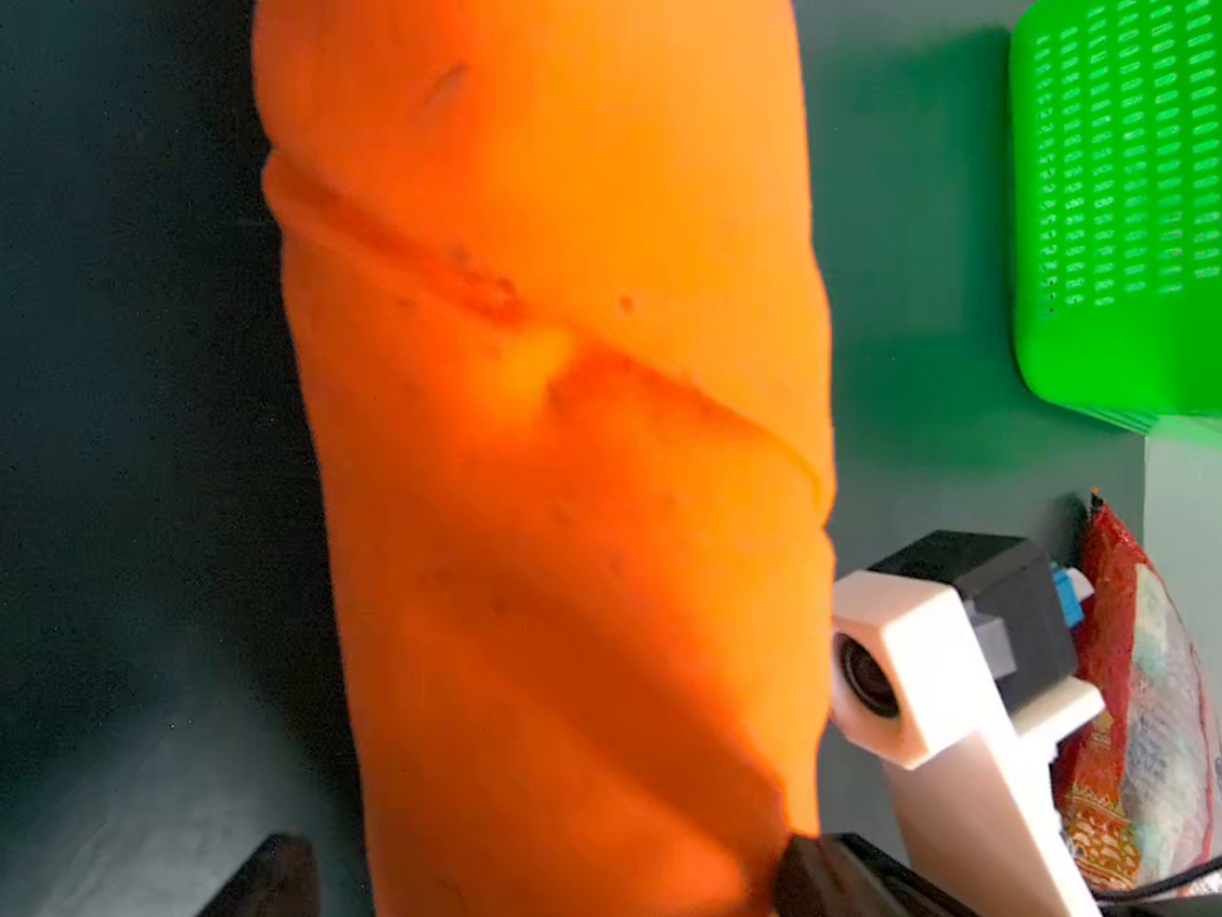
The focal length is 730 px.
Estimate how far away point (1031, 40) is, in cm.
36.5
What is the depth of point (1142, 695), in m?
0.386
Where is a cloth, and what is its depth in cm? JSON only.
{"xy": [530, 61], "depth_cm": 7.5}
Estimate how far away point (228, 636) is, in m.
0.122
